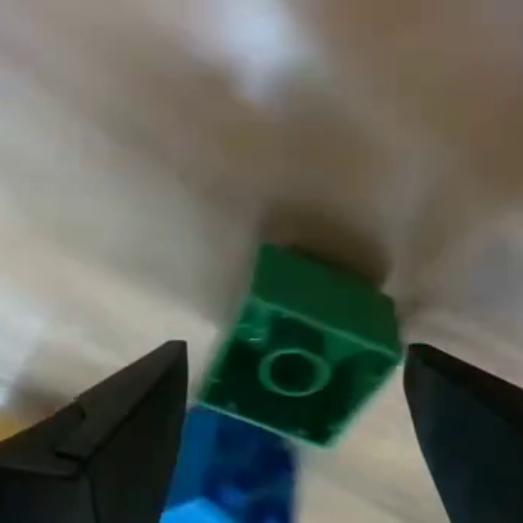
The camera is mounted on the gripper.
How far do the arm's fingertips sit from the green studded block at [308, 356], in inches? 0.7 inches
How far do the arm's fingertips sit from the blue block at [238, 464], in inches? 1.2 inches
